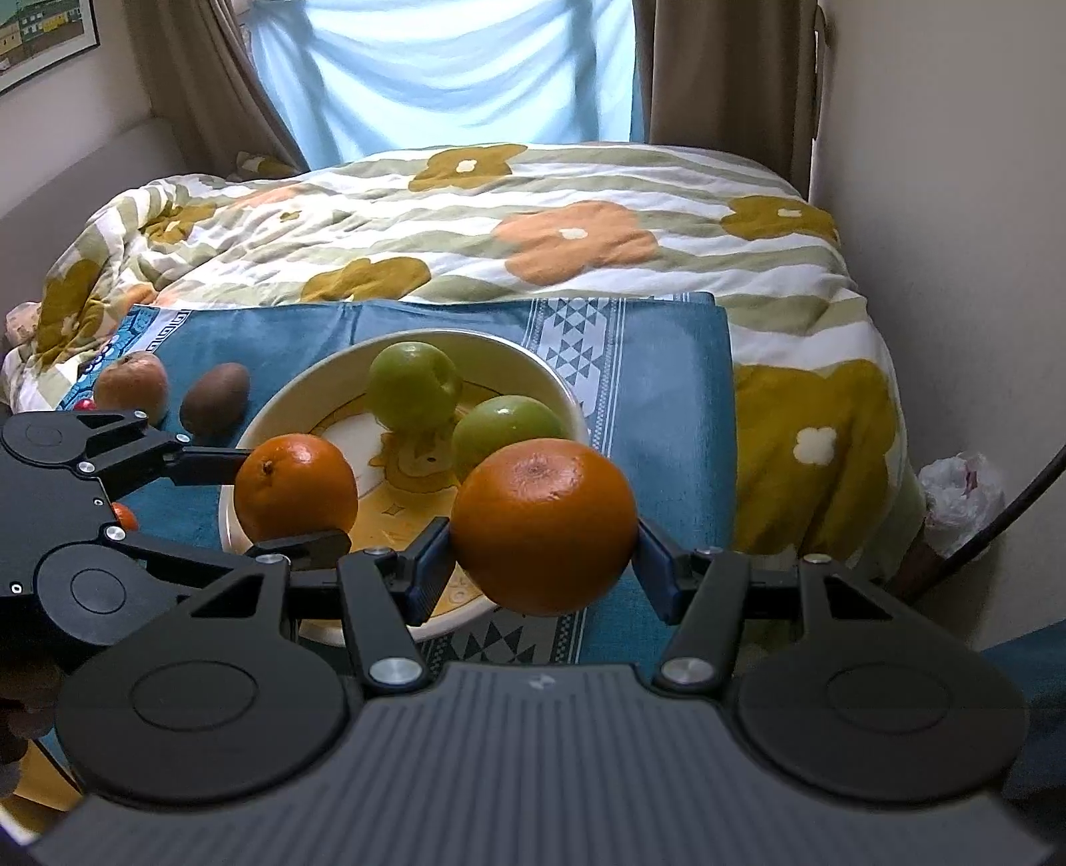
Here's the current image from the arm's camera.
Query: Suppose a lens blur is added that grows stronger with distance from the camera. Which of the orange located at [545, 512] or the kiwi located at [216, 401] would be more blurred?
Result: the kiwi
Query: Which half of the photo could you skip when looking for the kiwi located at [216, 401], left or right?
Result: right
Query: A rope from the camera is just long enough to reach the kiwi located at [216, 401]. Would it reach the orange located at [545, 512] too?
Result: yes
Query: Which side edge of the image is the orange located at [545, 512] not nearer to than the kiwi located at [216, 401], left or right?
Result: left
